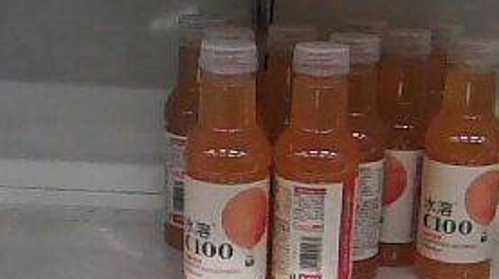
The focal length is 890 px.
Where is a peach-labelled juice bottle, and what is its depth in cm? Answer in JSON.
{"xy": [317, 152], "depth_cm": 63.0}
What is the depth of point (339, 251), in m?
0.657
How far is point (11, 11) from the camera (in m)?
0.813
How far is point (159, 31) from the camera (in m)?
0.819
